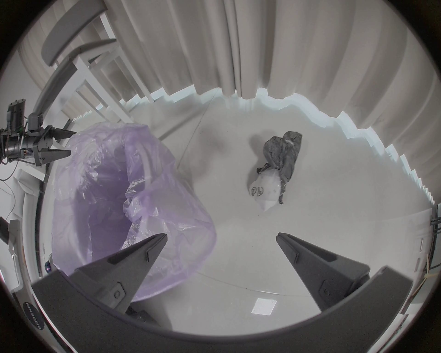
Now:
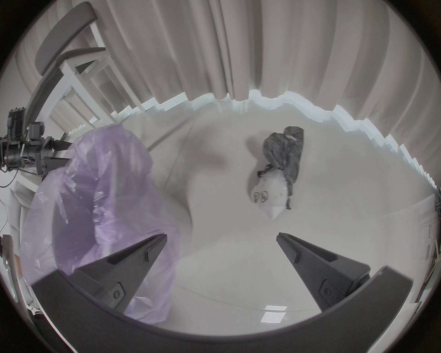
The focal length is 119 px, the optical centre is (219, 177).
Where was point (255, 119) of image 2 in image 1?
[259, 118]
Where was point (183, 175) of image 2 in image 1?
[190, 167]
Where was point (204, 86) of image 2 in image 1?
[213, 81]
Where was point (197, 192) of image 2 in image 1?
[202, 182]
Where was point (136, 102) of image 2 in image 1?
[145, 92]
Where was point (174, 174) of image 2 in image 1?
[182, 165]
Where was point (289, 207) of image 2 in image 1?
[281, 202]
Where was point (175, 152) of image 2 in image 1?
[183, 145]
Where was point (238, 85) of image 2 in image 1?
[246, 84]
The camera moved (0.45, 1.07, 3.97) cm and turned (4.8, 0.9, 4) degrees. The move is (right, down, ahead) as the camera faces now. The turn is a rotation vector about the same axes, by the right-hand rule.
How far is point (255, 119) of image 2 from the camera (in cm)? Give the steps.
In image 1: (259, 118)
Lens distortion: too large to triangulate
Depth by eye ~ 41.4 cm
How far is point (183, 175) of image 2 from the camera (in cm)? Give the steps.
In image 1: (190, 167)
Lens distortion: small
Corrected for the turn = (190, 167) rotated by (-4.8, -0.9, -4) degrees = (188, 179)
Shift in x = 188 - 183 = 5 px, too small to triangulate
Depth by eye ~ 35.4 cm
